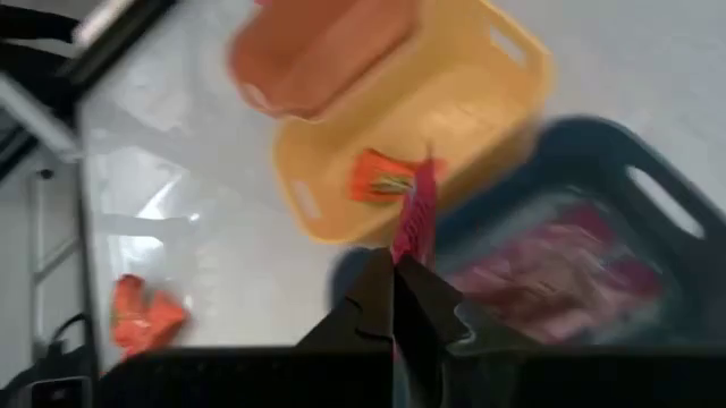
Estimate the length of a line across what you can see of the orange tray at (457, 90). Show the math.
True size ≈ 15.5 cm
Edge pixels: (302, 227), (526, 34)
Apparent size = √((526 - 302)² + (227 - 34)²) = 296 px
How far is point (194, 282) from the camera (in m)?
0.316
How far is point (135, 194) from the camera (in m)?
0.397
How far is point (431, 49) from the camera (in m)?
0.244
